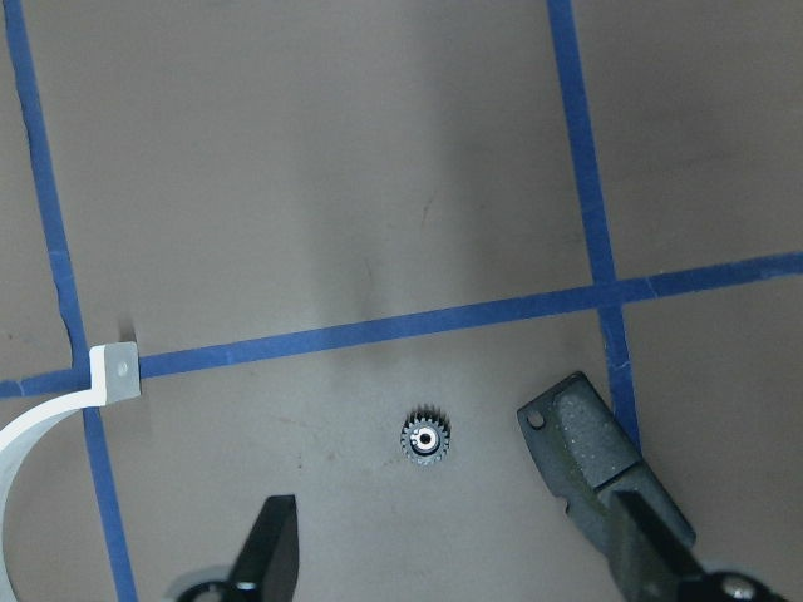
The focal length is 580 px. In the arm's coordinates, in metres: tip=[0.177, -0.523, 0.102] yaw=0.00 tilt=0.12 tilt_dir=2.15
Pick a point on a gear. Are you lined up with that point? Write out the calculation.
Gear: at (424, 433)
Spot straight below the gripper: (450, 431)
Offset right in the image ≈ -0.012 m
Offset up in the image ≈ 0.000 m
Image right, in the arm's axes = (cos(yaw), sin(yaw)) = (cos(0.00), sin(0.00)) = (1.000, 0.000)
Image up, in the arm's axes = (-sin(yaw), cos(yaw)) = (0.000, 1.000)
Move = offset right · image right + offset up · image up = -0.012 · (1.000, 0.000) + 0.000 · (0.000, 1.000) = (-0.012, 0.000) m
Goal = tip + move = (0.177, -0.523) + (-0.012, 0.000) = (0.165, -0.523) m
Length of the move = √((-0.012)² + 0.000²) = 0.012 m
Lined up (within 0.02 m)? 0.012 < 0.02, so yes
